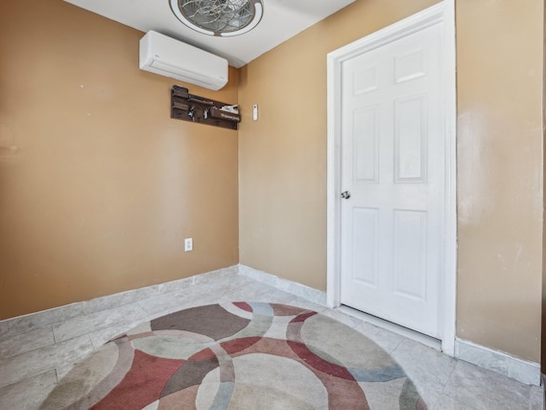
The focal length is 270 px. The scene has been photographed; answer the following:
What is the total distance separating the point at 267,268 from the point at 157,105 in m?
1.87

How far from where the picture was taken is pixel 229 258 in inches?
117

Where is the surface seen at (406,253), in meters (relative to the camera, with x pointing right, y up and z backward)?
(0.91, -0.33, -1.84)

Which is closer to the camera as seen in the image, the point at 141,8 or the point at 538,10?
the point at 538,10

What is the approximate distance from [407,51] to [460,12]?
0.33m

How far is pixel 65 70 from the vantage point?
1.94 metres

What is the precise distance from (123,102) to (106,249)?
1225mm

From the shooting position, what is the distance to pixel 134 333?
5.71 ft

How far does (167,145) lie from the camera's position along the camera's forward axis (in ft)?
8.10

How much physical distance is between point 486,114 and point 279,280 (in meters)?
1.99

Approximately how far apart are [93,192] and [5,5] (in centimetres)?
132

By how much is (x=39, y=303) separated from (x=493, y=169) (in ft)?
9.78

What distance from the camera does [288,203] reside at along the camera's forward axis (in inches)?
99.7

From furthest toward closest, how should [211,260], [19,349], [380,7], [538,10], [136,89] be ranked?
[211,260] → [136,89] → [380,7] → [19,349] → [538,10]

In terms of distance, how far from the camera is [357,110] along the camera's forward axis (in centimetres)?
208

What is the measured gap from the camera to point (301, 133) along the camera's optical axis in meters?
2.39

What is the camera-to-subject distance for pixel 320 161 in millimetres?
2264

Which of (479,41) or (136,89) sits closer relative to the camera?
(479,41)

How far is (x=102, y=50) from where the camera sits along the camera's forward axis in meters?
2.10

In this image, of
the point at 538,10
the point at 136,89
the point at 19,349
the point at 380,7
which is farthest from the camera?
the point at 136,89

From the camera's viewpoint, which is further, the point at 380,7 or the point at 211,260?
the point at 211,260

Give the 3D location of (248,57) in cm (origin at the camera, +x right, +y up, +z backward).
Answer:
(-26, 153, -276)

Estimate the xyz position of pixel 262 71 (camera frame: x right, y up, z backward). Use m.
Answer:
(-0.11, 1.36, -2.73)
